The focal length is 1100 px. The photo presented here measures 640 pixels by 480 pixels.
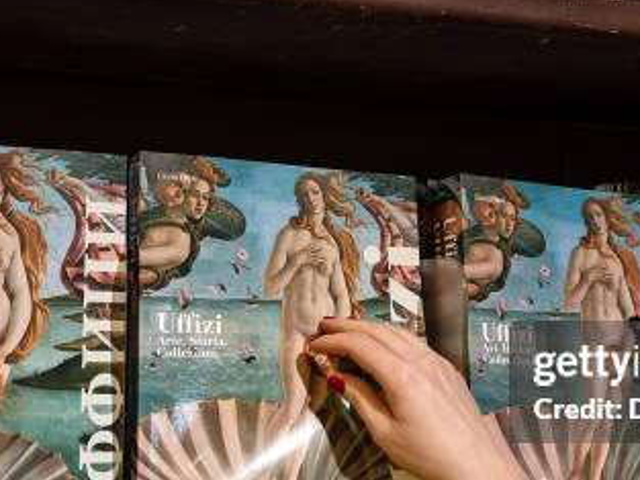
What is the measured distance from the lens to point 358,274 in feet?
3.43

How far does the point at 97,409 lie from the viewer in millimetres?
952

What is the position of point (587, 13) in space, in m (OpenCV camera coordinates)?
(0.24, -0.20, 0.97)

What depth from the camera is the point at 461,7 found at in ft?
3.11

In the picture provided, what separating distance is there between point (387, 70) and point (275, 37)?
158mm

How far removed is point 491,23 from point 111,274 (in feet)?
1.31

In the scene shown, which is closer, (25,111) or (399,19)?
(399,19)

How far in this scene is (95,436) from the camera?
0.94 metres

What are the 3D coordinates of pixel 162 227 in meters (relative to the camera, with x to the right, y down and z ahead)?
(-0.14, -0.01, 0.99)

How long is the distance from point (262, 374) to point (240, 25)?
313mm

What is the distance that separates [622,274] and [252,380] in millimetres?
401

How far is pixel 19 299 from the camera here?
95 centimetres

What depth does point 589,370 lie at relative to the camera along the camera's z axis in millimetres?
1072

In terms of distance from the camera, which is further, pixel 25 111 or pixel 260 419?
pixel 25 111

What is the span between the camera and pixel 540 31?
97 cm

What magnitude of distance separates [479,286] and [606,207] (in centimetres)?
19

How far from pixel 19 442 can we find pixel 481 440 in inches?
14.9

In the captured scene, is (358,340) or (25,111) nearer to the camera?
(358,340)

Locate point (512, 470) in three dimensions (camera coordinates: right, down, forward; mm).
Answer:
(159, 191, 906)

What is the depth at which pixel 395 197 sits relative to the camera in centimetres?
108

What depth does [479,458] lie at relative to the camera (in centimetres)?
90
